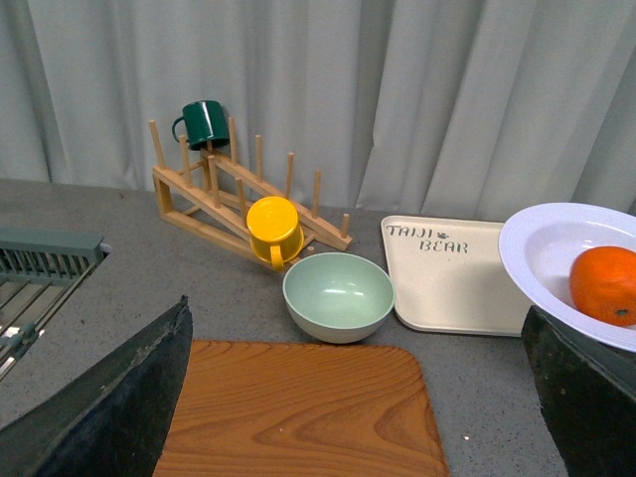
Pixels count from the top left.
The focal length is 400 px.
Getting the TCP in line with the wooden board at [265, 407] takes 6 centimeters to the left and 27 centimeters down.
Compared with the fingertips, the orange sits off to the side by 29 centimeters to the right.
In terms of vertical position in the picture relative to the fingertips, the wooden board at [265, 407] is further down.
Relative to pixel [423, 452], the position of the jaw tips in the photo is higher.
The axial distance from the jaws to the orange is 26 centimeters.
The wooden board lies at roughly 39 centimeters from the camera.
